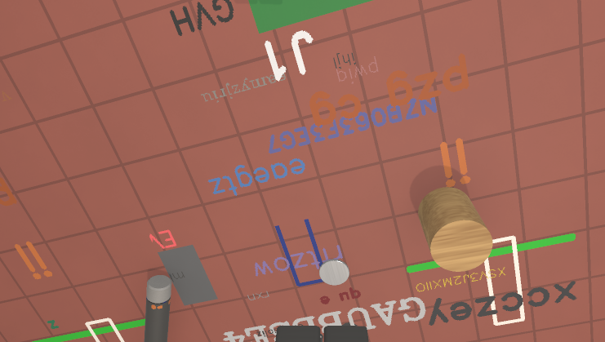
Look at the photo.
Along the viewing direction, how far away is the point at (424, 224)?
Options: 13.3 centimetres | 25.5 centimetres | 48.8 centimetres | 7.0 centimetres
25.5 centimetres
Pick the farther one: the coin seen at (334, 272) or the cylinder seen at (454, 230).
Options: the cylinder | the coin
the coin
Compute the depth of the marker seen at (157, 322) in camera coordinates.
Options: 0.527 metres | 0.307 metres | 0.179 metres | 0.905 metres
0.307 metres
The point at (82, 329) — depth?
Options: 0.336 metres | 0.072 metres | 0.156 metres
0.336 metres
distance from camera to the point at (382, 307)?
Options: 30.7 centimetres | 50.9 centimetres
30.7 centimetres
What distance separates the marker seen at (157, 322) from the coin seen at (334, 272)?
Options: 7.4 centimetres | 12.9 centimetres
12.9 centimetres
